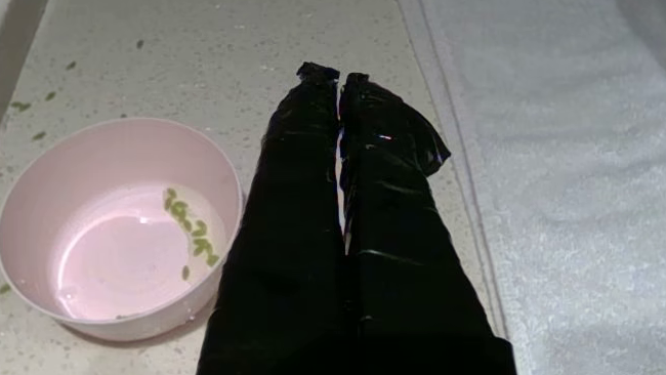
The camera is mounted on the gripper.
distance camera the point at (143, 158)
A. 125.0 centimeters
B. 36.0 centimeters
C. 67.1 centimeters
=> B.
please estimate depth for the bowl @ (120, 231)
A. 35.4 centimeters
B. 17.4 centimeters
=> A.
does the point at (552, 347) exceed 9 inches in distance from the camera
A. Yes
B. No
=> A.
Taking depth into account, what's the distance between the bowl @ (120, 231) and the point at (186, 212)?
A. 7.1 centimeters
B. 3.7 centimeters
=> B.
